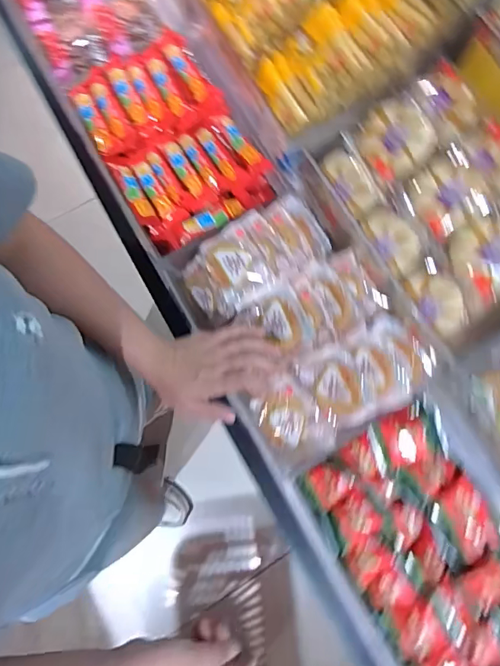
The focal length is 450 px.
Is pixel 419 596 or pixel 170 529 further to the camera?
pixel 170 529

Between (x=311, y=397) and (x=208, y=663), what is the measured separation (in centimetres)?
28.6

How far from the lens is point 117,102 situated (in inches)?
23.52

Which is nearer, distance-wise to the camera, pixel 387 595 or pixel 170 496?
pixel 387 595

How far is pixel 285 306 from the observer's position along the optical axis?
56.0 centimetres

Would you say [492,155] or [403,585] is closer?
[492,155]

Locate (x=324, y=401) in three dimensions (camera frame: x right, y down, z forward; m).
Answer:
(0.090, 0.076, 0.558)

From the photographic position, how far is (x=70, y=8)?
658 mm

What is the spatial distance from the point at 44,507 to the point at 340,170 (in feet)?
1.45

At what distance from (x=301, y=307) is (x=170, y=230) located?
0.655 ft

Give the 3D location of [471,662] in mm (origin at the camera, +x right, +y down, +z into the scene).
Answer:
(246, 356, 560)

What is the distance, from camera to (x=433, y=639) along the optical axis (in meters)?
0.55

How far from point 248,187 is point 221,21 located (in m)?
0.21

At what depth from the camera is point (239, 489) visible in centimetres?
138.5

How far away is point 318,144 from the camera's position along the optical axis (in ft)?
1.74

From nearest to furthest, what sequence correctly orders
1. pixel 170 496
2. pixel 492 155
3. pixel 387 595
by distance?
pixel 492 155 → pixel 387 595 → pixel 170 496

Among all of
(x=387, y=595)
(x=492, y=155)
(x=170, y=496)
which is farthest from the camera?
(x=170, y=496)

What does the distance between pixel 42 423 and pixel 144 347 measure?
236 mm

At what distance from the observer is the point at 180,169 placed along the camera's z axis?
0.59 meters

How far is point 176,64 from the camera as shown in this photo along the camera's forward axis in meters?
0.59

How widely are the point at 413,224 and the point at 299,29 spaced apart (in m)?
0.26

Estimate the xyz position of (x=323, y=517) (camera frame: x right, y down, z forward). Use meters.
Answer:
(0.089, 0.214, 0.583)

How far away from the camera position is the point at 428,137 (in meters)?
0.47
